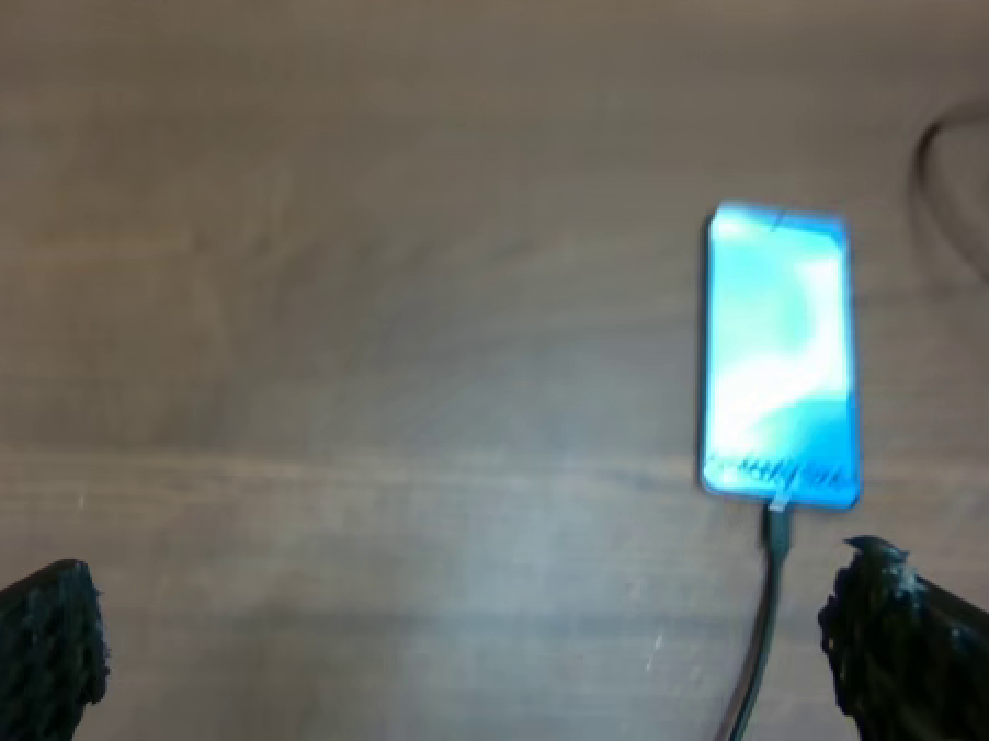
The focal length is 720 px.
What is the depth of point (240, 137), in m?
0.418
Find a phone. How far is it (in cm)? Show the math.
Position in the image: (781, 446)
Edge pixels: (705, 356), (854, 356)
Span in pixels = 854 - 705 = 149 px
Physical span: about 7.7 cm
Depth = focal length * physical span / span in pixels = 720 * 7.7 / 149 = 37.2 cm
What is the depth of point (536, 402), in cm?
36.0
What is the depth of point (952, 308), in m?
0.386
